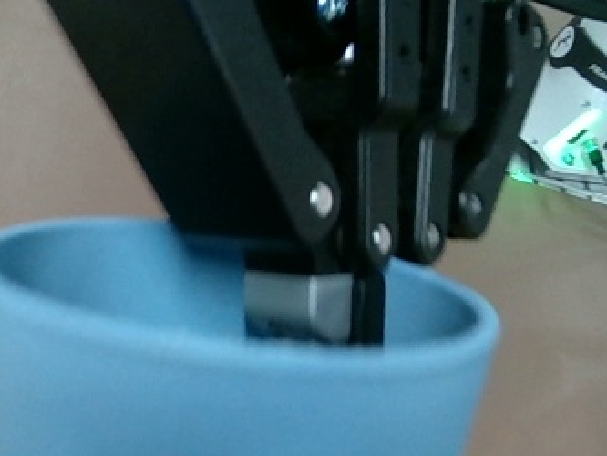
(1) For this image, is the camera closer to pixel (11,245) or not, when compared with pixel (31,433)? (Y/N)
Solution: N
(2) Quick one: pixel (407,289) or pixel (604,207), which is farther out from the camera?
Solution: Probably pixel (604,207).
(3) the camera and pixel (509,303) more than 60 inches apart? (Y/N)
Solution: N
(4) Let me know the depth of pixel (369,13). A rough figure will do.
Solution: 6 inches or so.
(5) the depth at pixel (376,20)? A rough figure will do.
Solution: I'd say 6 inches.
